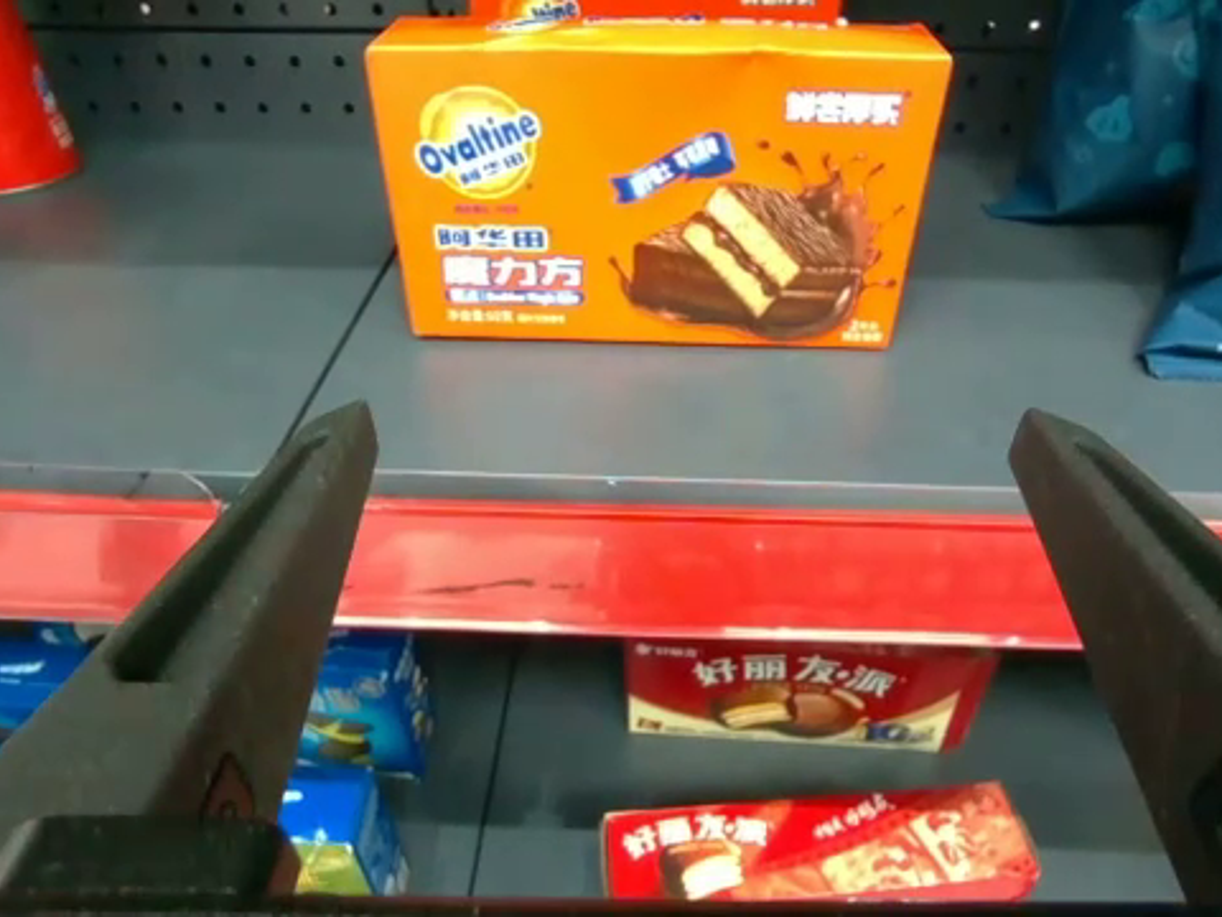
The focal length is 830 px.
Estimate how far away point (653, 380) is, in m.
0.295
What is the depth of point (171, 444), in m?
0.263
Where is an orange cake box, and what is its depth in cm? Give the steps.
Position in the image: (658, 174)
Opposite edges: (384, 173), (924, 188)
Span in pixels = √((924 - 384)² + (188 - 173)²) = 540 px
Physical span ≈ 18.5 cm
Distance = focal length · physical span / span in pixels = 830 · 18.5 / 540 = 28.4 cm
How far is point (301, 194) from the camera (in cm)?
41.8
